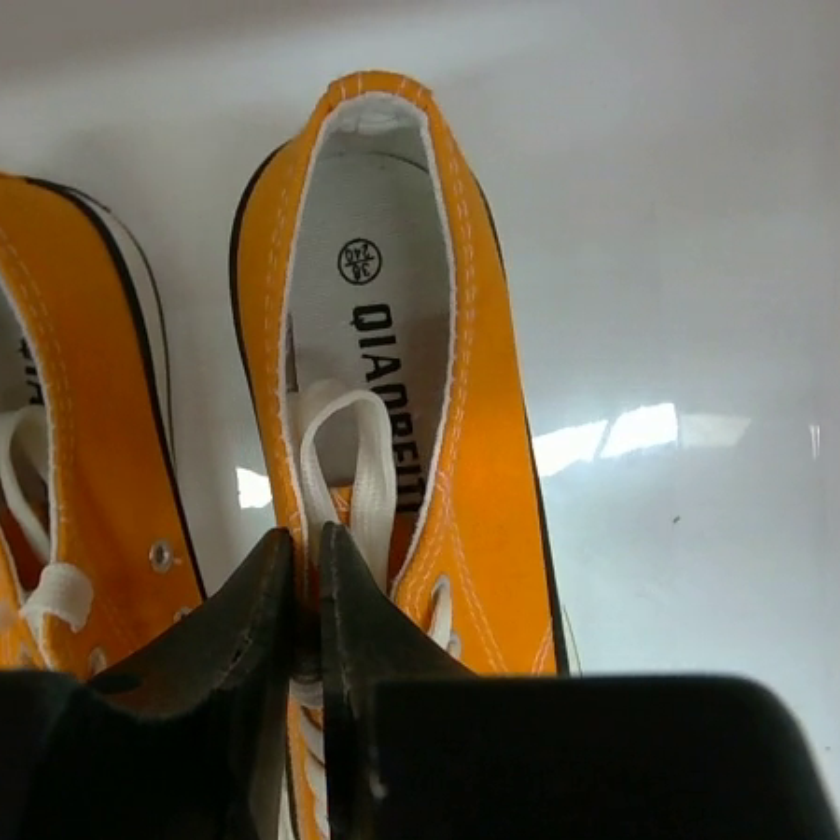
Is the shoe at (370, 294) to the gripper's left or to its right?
The shoe at (370, 294)? right.
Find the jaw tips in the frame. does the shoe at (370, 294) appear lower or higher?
The shoe at (370, 294) is higher in the frame.
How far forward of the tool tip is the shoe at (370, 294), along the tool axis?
0.038 m ahead.
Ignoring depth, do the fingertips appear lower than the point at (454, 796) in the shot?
No.
